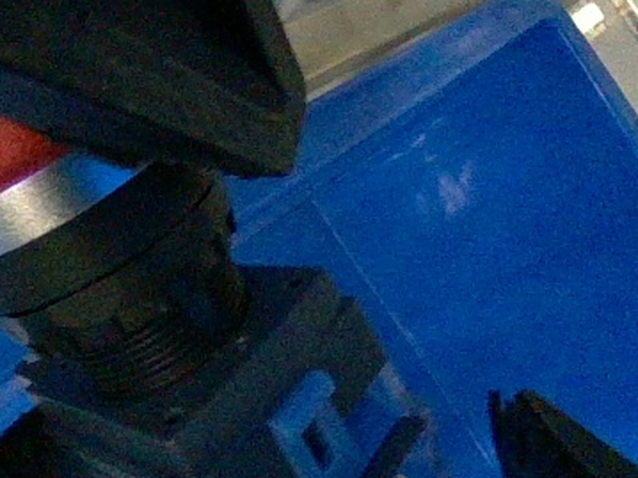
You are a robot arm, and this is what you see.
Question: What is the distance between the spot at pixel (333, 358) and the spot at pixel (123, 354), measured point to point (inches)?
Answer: About 0.9 in

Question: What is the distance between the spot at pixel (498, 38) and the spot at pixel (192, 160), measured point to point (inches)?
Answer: About 8.8 in

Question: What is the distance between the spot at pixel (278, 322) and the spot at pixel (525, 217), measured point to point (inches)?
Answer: About 10.8 in

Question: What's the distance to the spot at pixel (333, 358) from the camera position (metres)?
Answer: About 0.080 m

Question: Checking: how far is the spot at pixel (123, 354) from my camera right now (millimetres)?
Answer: About 69 mm

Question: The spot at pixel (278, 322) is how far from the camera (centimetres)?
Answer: About 7.4 cm

